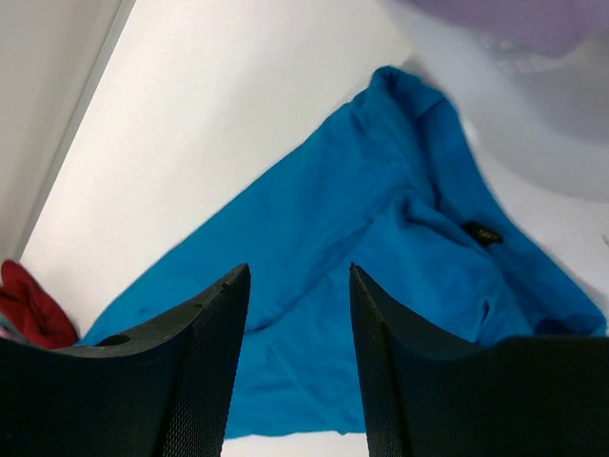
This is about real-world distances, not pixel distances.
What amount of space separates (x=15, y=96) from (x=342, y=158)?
1.274ft

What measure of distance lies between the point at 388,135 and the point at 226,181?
15.7 centimetres

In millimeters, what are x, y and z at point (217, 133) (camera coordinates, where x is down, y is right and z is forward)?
(-76, -79, 308)

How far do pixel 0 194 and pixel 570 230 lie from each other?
66.4 centimetres

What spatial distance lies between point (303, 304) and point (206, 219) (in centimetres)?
12.5

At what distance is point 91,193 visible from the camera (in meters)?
0.45

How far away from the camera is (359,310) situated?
0.12m

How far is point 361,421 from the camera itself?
0.26m

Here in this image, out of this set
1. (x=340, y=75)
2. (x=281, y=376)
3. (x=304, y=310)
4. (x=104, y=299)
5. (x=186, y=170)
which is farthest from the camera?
(x=104, y=299)

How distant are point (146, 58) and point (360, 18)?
220 millimetres

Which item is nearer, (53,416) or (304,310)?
(53,416)

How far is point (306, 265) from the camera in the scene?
272mm

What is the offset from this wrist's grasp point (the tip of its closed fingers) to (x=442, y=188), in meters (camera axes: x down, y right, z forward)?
(-0.040, 0.079, 0.060)

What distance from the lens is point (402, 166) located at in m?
0.21

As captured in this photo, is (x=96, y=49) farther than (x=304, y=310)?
Yes

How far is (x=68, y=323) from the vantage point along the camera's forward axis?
0.56 meters

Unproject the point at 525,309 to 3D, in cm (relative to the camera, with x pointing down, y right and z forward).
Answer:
(4.5, 11.4, 19.8)

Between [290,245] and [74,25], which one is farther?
[74,25]

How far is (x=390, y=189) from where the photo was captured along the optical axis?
8.72 inches

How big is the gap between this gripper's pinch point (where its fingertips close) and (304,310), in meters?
0.14

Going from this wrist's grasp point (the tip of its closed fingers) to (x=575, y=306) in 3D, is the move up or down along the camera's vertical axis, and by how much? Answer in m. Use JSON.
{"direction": "down", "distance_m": 0.021}

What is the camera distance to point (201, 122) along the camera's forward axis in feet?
1.04

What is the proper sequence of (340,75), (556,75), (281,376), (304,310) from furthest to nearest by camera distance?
(281,376) → (304,310) → (340,75) → (556,75)

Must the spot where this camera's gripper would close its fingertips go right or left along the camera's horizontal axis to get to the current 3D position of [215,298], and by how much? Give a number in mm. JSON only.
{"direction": "left", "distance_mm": 22}

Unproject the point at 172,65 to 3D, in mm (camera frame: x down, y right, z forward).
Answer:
(-140, -122, 323)

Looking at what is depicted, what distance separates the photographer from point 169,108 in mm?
336
